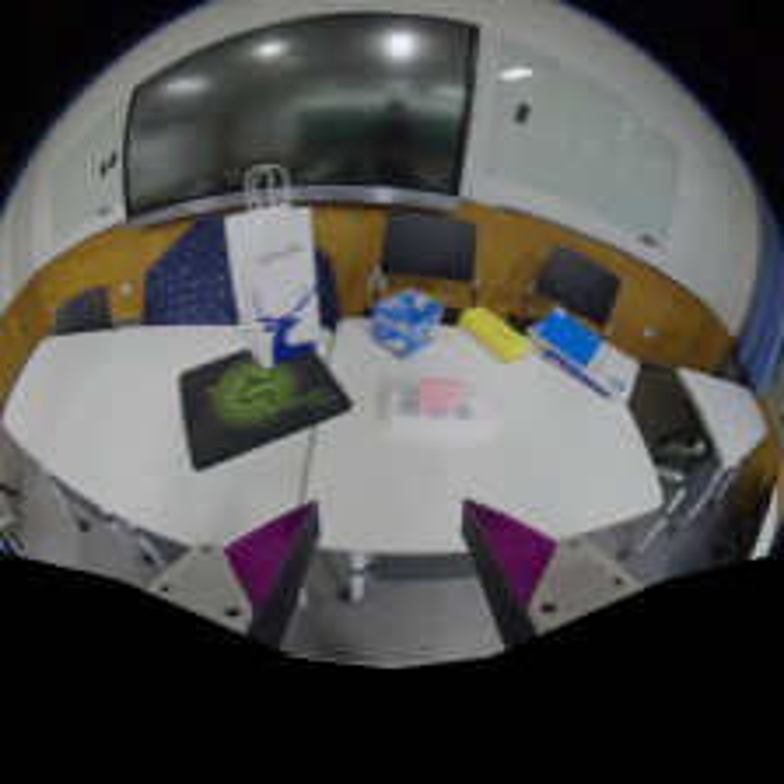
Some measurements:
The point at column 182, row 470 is 0 mm above the table.
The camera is 398 mm above the table.
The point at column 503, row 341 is 42 mm above the table.
